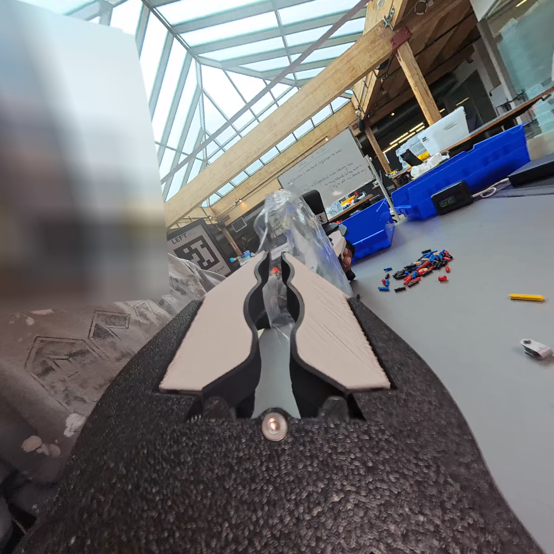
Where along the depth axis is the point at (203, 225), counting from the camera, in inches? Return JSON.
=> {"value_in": 43.1}
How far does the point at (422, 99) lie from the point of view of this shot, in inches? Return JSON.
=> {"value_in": 179.3}
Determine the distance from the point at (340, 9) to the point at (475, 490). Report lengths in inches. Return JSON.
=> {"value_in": 302.1}
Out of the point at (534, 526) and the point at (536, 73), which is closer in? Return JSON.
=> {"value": "point at (534, 526)"}
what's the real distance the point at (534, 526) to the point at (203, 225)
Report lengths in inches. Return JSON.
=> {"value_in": 45.3}
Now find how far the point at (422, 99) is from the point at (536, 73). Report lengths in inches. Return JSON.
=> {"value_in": 66.0}
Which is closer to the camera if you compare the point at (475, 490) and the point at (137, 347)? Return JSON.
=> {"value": "point at (475, 490)"}
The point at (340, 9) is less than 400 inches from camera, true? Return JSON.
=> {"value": true}
